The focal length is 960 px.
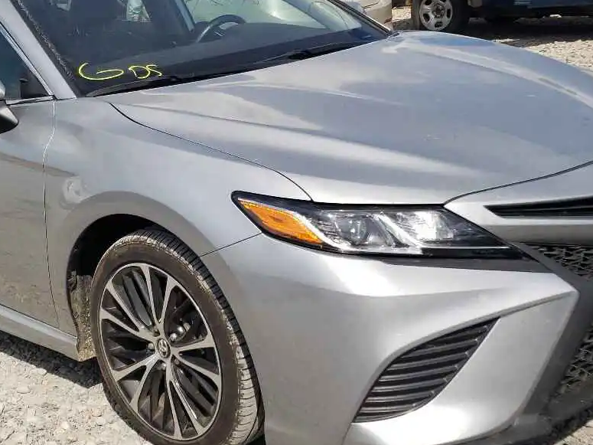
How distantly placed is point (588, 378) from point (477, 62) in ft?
4.46

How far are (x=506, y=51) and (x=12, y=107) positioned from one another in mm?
1925

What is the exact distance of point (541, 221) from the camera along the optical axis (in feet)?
8.40

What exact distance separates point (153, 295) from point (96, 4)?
1244mm

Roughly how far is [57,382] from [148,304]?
918 mm

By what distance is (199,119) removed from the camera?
9.60 ft

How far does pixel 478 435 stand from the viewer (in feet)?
8.42

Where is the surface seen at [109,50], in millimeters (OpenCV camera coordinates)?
(-672, -620, 3398)

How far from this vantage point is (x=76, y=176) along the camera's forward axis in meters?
3.04

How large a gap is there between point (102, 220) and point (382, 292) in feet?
3.37

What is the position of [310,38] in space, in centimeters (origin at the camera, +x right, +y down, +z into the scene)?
(5, -73, 379)

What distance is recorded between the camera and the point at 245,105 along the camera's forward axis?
9.90 ft

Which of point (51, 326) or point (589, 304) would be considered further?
point (51, 326)

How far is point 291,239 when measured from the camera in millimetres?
2549

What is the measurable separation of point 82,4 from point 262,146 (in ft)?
4.00

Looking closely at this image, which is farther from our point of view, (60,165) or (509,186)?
(60,165)

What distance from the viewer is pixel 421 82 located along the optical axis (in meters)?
3.27

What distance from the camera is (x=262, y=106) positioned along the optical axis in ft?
9.88

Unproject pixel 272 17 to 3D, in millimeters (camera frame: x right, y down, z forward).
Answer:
(-101, -844, 3908)

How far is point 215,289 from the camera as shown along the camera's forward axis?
273 cm

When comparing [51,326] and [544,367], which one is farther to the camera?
[51,326]
